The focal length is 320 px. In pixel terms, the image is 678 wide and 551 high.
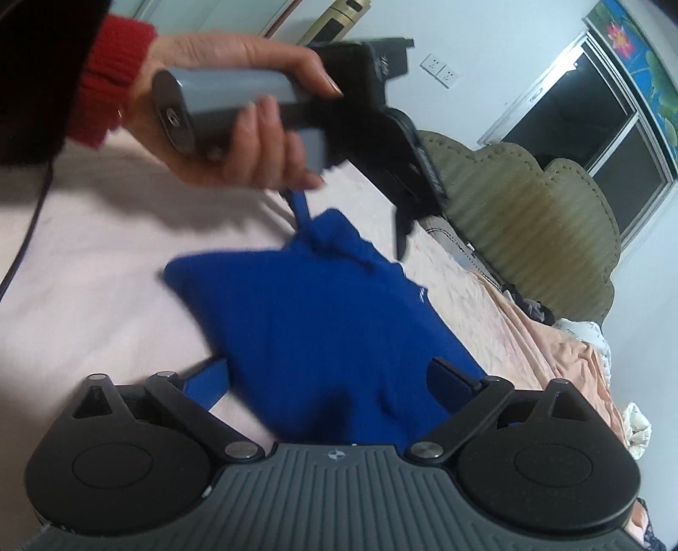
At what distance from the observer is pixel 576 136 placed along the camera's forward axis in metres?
1.183

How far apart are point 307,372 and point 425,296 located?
255mm

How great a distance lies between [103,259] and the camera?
129mm

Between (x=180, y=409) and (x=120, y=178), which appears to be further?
(x=120, y=178)

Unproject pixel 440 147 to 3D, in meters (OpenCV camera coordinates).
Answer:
(0.479, -0.626, 1.293)

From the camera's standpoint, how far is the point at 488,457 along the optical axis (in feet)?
0.169

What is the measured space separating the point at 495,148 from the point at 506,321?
1.014m

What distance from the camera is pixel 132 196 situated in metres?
0.169

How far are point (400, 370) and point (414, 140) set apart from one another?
163 mm

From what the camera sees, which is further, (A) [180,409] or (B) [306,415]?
(B) [306,415]

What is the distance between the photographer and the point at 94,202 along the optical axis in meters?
0.143

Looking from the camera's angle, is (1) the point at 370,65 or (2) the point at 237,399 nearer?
(2) the point at 237,399

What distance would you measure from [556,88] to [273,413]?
184.7 cm

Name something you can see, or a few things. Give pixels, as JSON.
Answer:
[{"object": "red ribbed cuff", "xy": [112, 85]}]

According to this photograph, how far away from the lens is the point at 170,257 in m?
0.164

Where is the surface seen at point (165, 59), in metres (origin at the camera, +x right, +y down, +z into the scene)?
(-0.091, -0.121, 0.118)

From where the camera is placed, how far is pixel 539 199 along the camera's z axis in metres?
1.298

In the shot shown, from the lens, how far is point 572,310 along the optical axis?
1.529 meters
